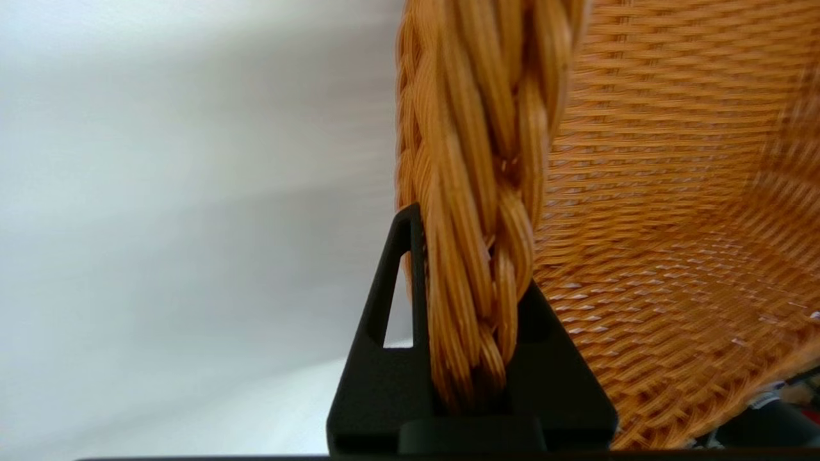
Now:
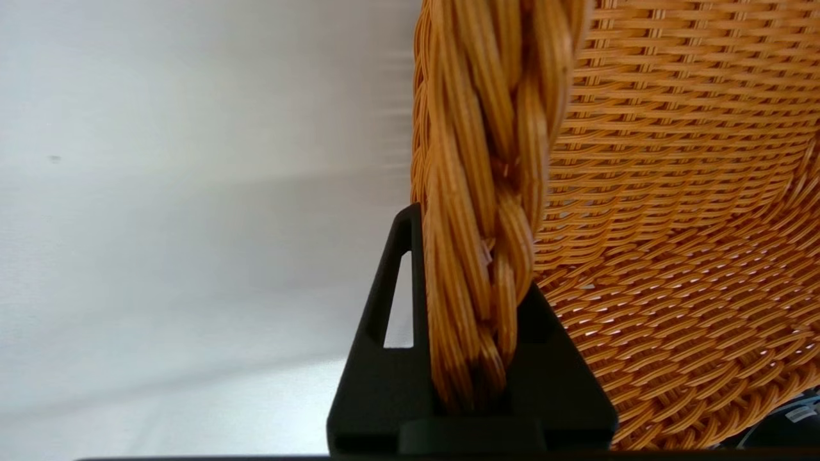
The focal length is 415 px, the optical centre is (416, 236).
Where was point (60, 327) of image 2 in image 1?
out of view
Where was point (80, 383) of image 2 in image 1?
out of view
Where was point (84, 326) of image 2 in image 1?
out of view
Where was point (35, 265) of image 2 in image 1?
out of view
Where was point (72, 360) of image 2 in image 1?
out of view
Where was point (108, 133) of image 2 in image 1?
out of view
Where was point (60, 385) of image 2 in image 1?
out of view
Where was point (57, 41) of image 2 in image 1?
out of view
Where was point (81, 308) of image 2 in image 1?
out of view
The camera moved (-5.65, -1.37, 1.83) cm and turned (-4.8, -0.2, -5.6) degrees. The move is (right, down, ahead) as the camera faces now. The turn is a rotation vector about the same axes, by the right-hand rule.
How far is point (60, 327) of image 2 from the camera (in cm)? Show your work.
In image 1: out of view, so can't triangulate
Estimated depth ≈ 16.4 cm
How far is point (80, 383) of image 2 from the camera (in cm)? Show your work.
In image 1: out of view, so can't triangulate
Estimated depth ≈ 18.1 cm
